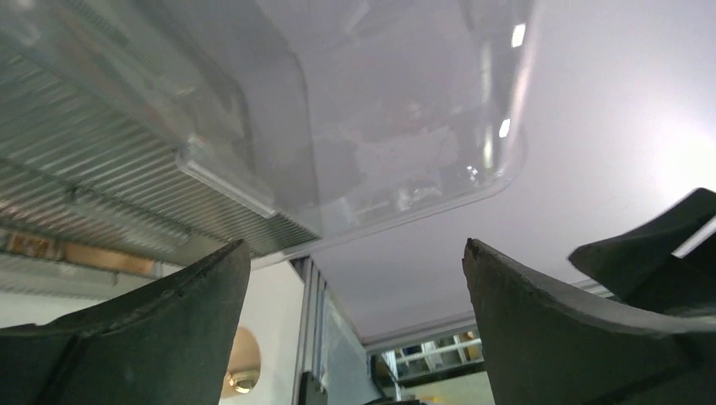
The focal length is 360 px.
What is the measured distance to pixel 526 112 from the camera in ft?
1.72

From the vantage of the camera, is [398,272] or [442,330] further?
[442,330]

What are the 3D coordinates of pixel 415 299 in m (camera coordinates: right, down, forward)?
(0.117, 0.201, 0.757)

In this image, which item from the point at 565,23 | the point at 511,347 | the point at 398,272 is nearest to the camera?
the point at 511,347

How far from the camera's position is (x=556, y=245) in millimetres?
680

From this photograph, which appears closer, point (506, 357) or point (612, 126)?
point (506, 357)

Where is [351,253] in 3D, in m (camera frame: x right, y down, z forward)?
(-0.015, 0.092, 0.673)

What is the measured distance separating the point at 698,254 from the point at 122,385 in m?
0.36

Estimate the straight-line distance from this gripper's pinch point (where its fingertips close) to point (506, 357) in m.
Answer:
0.07

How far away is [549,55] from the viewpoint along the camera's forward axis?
0.48 metres

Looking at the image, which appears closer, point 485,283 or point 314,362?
point 485,283

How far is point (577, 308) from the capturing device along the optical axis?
0.08m

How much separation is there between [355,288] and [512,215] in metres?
0.33

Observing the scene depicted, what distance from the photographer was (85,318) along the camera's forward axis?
7.3cm

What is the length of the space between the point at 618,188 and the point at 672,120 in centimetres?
12.5

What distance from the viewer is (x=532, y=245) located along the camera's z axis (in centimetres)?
67.7

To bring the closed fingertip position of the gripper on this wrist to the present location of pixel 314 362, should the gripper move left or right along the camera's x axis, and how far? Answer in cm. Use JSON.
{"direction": "left", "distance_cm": 6.7}

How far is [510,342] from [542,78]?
0.49 m

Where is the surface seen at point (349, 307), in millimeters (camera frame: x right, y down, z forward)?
(-23, 218, 763)

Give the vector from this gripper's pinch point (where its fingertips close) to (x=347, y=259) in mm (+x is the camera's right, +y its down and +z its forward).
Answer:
(-22, 86, 531)

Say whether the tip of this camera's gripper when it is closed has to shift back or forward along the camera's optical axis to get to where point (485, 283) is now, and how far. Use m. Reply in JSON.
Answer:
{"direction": "back", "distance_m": 0.027}

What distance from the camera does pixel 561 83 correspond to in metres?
0.50

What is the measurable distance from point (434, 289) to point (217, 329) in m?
0.67

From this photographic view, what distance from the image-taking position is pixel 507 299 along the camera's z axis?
0.343ft

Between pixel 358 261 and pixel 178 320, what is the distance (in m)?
0.60

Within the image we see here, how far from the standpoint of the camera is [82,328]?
0.06 m

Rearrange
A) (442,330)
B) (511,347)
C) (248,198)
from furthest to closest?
(442,330) → (248,198) → (511,347)
